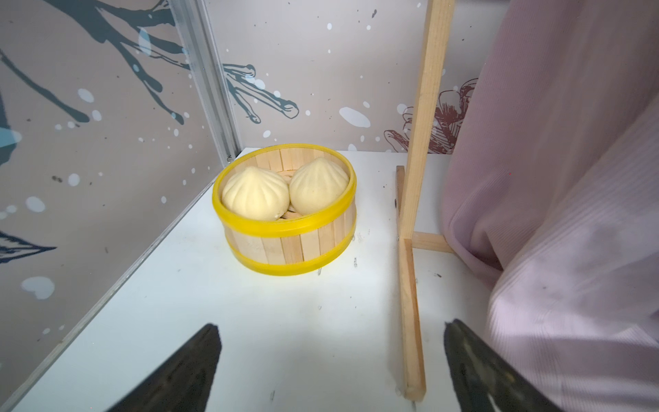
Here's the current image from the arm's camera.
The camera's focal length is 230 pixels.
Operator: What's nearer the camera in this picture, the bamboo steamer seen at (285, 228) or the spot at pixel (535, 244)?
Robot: spot at pixel (535, 244)
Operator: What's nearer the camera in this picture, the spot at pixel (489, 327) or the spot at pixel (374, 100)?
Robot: spot at pixel (489, 327)
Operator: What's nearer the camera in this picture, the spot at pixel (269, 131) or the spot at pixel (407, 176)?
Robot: spot at pixel (407, 176)
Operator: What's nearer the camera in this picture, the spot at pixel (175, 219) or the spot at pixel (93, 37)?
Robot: spot at pixel (93, 37)
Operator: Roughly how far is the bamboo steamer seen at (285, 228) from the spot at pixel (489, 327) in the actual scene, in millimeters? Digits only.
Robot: 164
